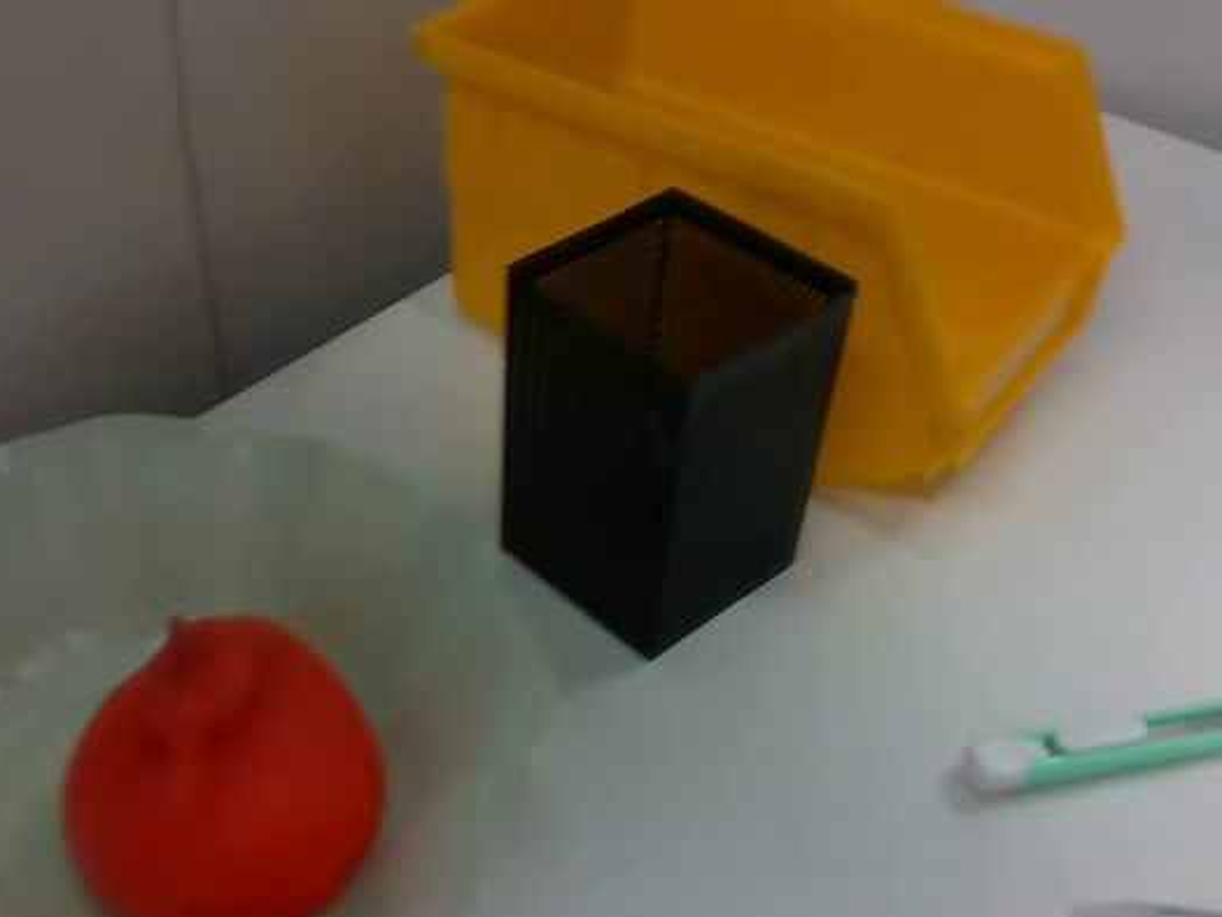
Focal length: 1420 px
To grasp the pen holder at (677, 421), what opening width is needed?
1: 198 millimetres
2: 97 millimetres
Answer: 2
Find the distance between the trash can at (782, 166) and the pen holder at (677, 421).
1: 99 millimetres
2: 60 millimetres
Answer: 1
